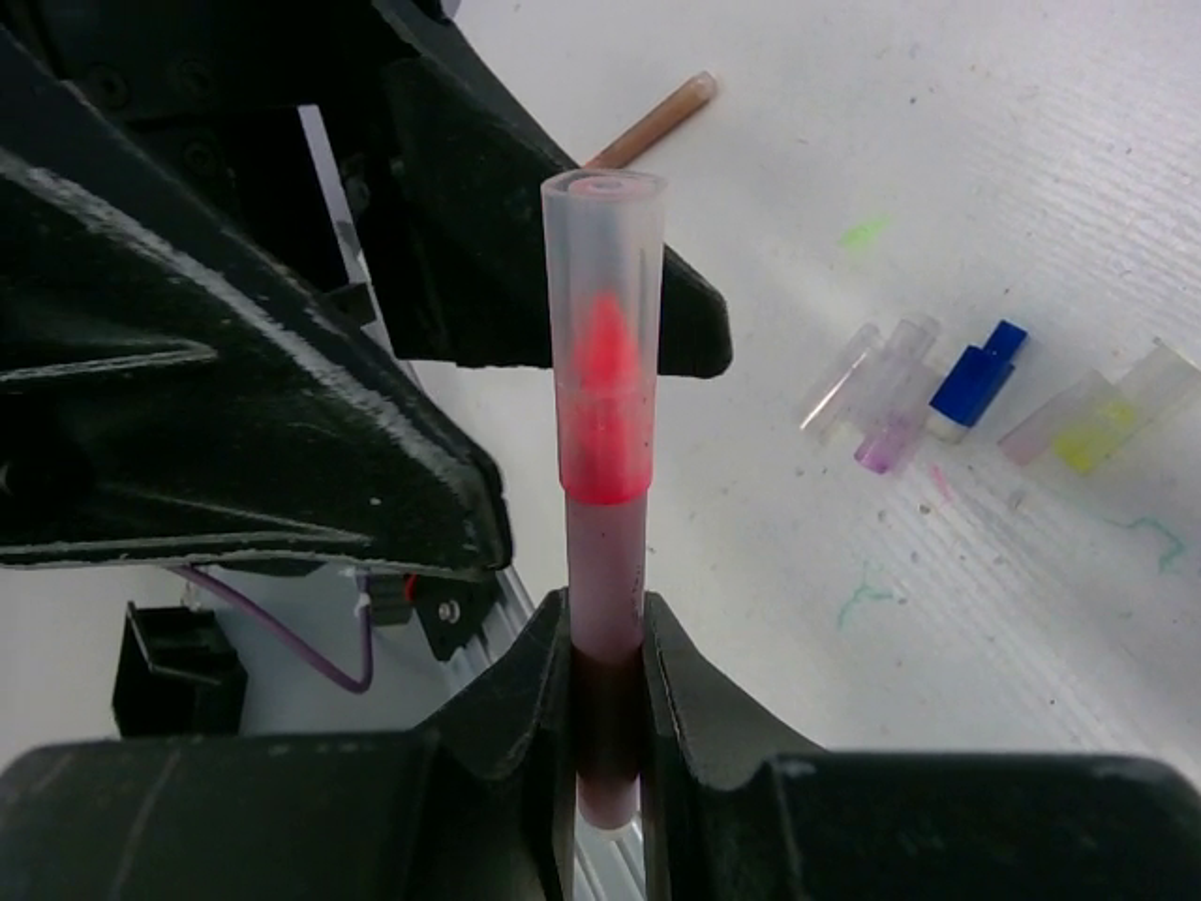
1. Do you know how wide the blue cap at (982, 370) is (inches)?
0.6 inches.
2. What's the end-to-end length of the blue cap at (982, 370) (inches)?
1.3 inches.
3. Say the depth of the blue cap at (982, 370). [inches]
8.8 inches.
